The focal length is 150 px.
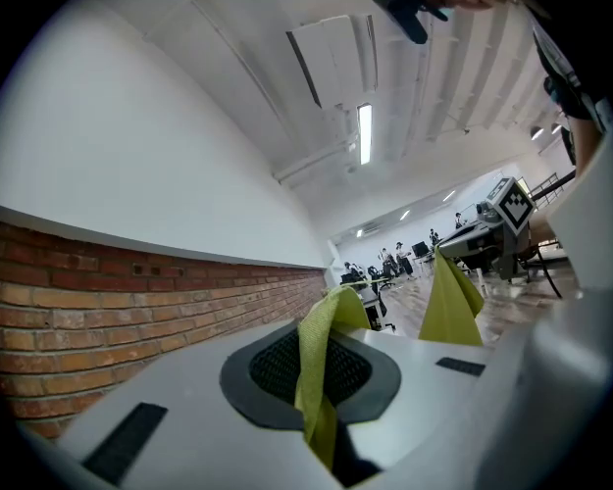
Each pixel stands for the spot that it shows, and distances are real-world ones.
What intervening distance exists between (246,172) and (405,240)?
558.7 centimetres

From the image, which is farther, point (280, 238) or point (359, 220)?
point (359, 220)

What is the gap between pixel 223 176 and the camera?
86.2 centimetres

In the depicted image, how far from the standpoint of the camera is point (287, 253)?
1.482 metres

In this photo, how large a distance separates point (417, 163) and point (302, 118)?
3.262 m

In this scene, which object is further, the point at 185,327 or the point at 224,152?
the point at 224,152

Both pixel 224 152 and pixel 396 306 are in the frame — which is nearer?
pixel 224 152

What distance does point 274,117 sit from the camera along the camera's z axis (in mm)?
1457

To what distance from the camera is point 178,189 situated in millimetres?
508

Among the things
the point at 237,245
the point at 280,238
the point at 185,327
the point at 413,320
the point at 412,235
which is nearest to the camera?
the point at 185,327

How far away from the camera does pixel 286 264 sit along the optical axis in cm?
139.1

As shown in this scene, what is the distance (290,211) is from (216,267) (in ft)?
5.361

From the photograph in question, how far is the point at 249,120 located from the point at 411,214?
570.6 centimetres

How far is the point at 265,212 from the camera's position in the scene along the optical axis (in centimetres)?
133.1

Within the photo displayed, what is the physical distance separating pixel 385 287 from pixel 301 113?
254.53 inches

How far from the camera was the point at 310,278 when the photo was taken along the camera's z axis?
236.0 cm

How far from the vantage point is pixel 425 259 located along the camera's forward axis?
4.707 metres

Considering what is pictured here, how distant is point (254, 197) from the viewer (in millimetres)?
1223

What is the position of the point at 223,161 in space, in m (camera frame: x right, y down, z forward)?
(-0.609, -0.618, 0.911)

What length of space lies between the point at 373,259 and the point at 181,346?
18.942 ft

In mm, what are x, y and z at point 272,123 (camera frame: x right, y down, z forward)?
(-433, -1547, 1542)

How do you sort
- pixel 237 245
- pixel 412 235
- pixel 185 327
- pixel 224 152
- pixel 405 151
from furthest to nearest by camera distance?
1. pixel 412 235
2. pixel 405 151
3. pixel 224 152
4. pixel 237 245
5. pixel 185 327

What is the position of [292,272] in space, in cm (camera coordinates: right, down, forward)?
(-16.6, 33.9, 175.4)
